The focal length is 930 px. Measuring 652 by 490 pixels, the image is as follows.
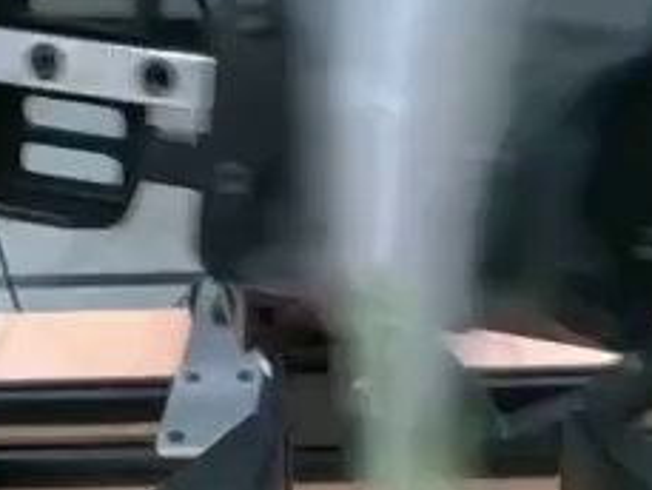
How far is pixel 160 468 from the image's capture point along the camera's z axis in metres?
0.474

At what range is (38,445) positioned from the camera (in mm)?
487

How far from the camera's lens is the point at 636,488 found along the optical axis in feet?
0.272

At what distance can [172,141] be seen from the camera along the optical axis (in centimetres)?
16.5

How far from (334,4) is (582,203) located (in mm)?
45

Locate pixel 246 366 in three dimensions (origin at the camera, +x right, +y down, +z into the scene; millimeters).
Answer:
(-46, 70, 530)

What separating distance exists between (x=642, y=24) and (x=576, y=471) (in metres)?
0.060

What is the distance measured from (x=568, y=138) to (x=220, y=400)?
15.77 inches

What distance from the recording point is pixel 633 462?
88 millimetres

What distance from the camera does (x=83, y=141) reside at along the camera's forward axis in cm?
17.1

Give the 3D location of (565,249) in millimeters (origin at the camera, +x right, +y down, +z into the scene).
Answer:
(34, 1, 132)

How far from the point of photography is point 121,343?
598 millimetres

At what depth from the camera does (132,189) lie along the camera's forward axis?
0.563 feet

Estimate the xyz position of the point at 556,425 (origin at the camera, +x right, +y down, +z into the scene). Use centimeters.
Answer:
(11.7, 9.2, 46.2)

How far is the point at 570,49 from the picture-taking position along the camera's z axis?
0.122 m
